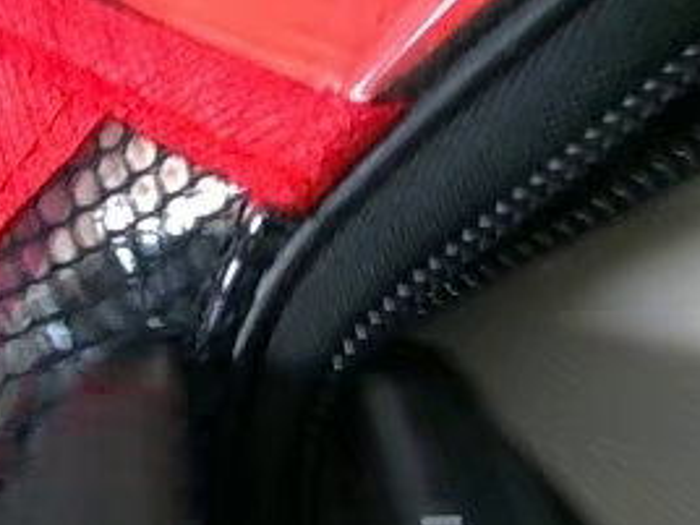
The depth of the surface at (129, 158) is 3.5 in.
From the lens, the surface at (664, 246) is about 3.7 in away.
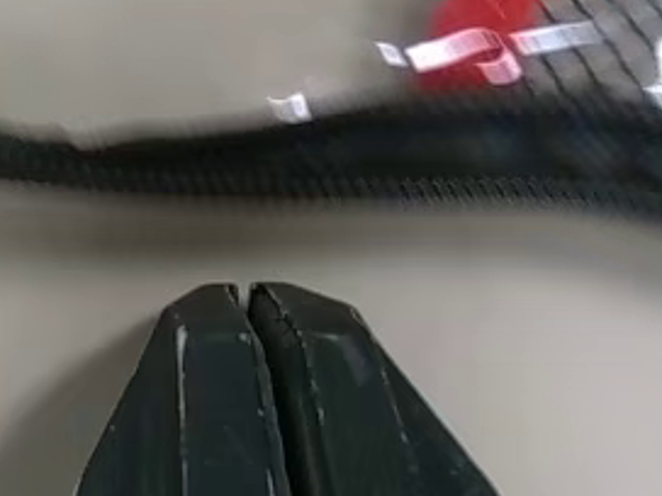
The depth of the surface at (366, 181) is 3.9 in.
From the lens, the surface at (539, 329) is about 4.2 in away.
